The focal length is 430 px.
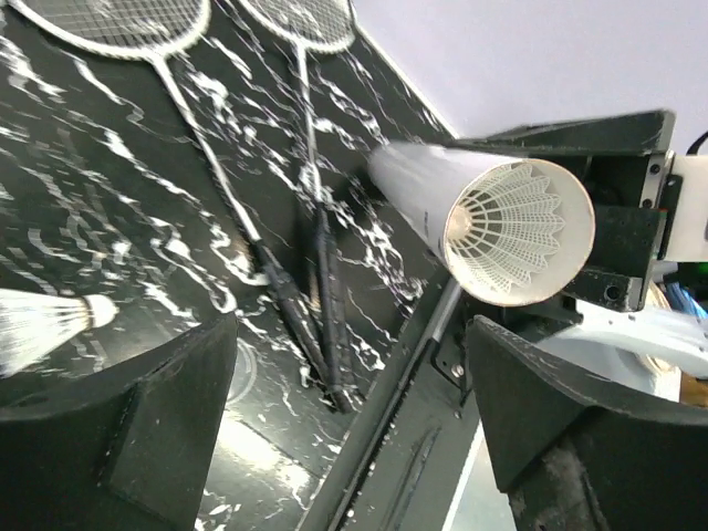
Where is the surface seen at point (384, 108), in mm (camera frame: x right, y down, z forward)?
(41, -227, 609)

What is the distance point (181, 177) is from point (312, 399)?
0.856 ft

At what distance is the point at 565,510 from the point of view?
8.0 centimetres

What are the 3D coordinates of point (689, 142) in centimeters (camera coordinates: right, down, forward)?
(47.4, -18.1, 60.5)

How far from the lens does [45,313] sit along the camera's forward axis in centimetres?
30.8

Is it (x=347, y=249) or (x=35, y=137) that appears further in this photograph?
(x=347, y=249)

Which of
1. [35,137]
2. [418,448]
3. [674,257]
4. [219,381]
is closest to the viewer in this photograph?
[219,381]

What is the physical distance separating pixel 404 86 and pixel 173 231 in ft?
1.364

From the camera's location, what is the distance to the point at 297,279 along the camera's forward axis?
18.47 inches

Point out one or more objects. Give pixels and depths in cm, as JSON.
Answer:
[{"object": "nested shuttlecock", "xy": [520, 227], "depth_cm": 21.4}]

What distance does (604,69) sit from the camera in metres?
0.584

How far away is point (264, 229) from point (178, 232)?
0.089 m

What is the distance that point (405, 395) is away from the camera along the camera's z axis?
50.7cm

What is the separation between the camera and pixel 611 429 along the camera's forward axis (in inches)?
2.59

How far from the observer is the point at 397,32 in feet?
2.224

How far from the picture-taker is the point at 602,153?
24.6cm

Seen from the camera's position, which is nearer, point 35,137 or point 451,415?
point 35,137

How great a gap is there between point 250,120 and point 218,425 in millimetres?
422
